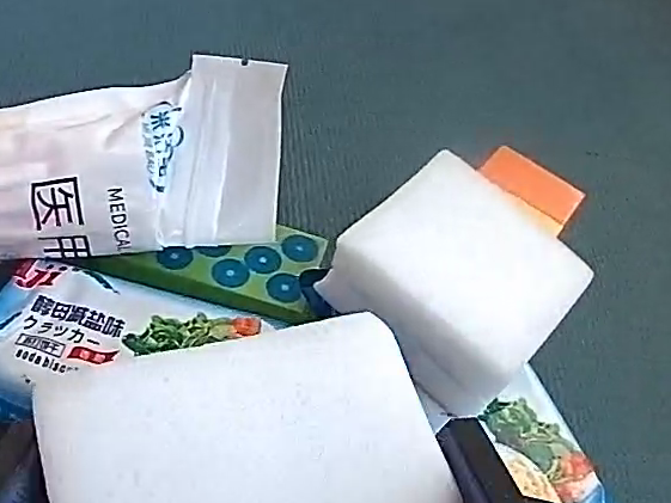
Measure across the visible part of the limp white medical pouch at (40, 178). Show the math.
Actual span ~ 4.0 cm
Opposite edges: (33, 102), (48, 260)
Span in pixels = sqrt((48 - 33)**2 + (260 - 102)**2) = 159 px
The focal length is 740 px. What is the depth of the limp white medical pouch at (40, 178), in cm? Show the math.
Depth = focal length * actual span / span in pixels = 740 * 4.0 / 159 = 18.6 cm
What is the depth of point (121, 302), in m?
0.18
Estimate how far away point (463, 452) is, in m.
0.10
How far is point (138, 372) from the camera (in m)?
0.11
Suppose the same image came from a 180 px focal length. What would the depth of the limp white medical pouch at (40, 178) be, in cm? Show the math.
Depth = focal length * actual span / span in pixels = 180 * 4.0 / 159 = 4.5 cm
